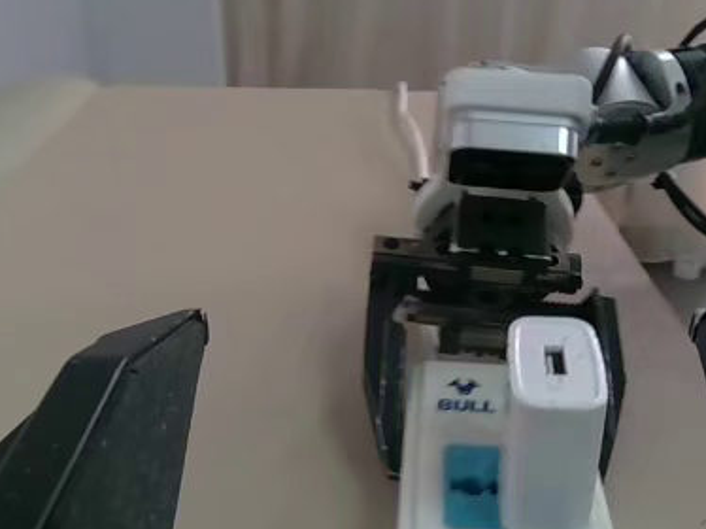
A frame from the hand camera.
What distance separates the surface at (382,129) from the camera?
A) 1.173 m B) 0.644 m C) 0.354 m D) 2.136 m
B

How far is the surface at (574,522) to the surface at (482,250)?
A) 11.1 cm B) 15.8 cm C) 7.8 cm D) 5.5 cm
A

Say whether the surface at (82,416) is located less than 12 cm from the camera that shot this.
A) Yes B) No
A

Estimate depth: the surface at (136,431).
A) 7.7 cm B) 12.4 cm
A

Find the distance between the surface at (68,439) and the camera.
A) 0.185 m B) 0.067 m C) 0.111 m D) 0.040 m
B

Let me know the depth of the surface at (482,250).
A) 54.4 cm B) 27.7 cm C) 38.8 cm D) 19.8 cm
B

